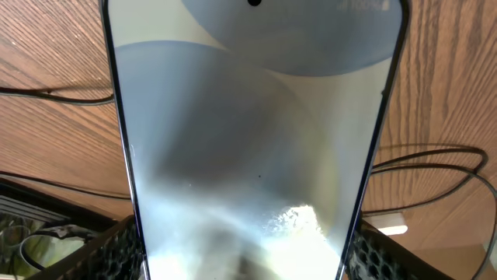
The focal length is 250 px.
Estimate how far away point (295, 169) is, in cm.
7.8
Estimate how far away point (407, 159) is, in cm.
28.5
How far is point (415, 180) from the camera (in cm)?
33.1
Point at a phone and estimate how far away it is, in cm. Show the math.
Position in the image: (248, 140)
Opposite edges: (123, 139), (378, 139)
Apparent span = 378 - 123 = 255 px
True span ~ 7.6 cm
Depth = focal length * true span / apparent span = 250 * 7.6 / 255 = 7.5 cm
